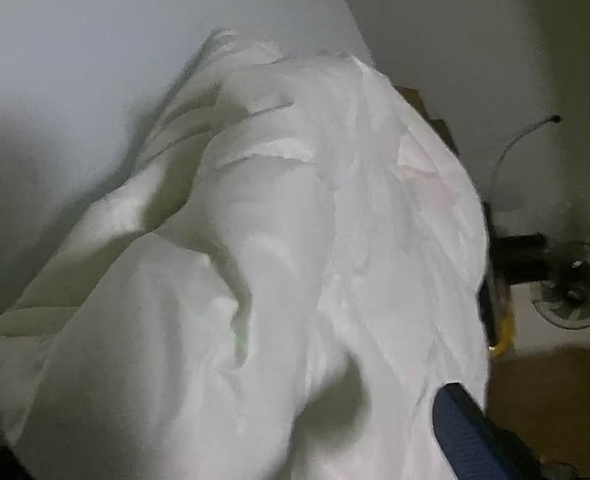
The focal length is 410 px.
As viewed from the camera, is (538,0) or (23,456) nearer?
(23,456)

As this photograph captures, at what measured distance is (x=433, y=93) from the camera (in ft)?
5.160

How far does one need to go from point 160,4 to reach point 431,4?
1564mm

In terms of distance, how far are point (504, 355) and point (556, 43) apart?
1.839 metres

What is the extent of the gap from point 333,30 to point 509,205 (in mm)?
1698

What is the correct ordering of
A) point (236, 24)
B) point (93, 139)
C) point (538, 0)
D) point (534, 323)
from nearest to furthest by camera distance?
point (93, 139), point (236, 24), point (538, 0), point (534, 323)

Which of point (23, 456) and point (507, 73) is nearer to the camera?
point (23, 456)

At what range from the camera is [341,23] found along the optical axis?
0.376 m

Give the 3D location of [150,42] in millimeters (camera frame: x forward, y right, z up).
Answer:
(150, -59, 84)

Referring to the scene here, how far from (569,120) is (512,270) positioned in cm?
69.6

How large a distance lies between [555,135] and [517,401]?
59.00 inches

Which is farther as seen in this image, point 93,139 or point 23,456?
point 93,139

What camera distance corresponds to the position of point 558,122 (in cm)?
142.5

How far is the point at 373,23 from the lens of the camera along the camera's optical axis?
4.851 ft

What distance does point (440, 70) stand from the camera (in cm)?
150.4

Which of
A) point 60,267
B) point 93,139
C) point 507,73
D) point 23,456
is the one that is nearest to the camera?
point 23,456

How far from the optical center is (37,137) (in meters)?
0.106

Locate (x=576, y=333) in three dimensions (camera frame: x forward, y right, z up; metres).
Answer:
(2.007, 1.717, -0.531)

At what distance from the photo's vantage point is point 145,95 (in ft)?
0.480

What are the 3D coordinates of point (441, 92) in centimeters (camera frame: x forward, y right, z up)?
(155.8, 61.5, 61.7)

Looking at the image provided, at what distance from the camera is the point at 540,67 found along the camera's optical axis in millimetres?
1327

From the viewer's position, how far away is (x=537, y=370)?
6.901 ft

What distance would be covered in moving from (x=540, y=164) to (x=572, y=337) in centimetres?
119.7
